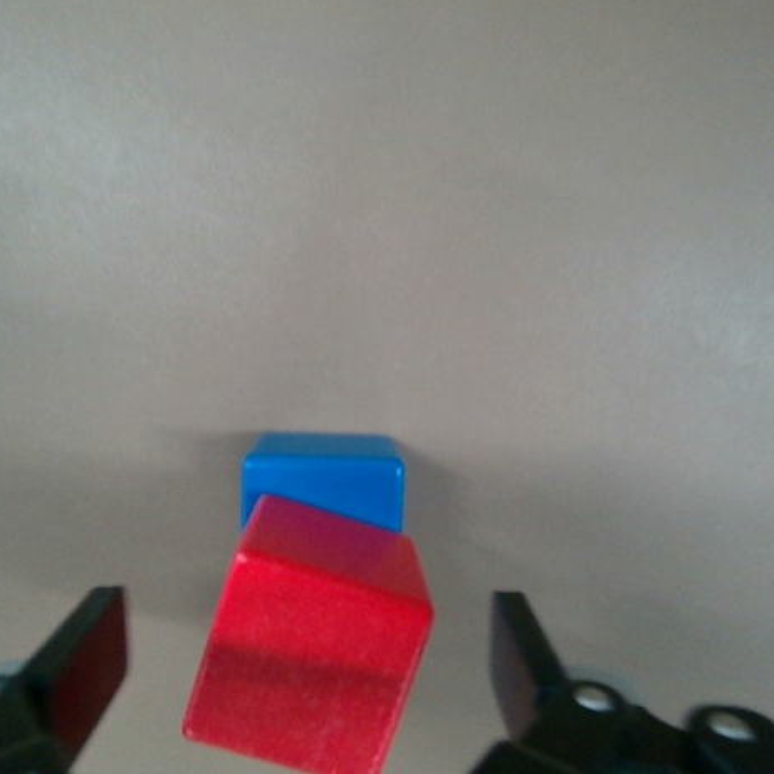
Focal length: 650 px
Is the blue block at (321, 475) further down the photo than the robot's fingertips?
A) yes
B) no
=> B
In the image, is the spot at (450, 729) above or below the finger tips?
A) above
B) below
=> B
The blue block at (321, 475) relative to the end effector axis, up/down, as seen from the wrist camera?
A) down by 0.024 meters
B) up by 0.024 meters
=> B
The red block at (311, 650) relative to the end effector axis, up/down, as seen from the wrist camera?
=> down by 0.003 meters
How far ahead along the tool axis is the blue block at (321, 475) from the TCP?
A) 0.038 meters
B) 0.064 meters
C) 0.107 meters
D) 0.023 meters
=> A
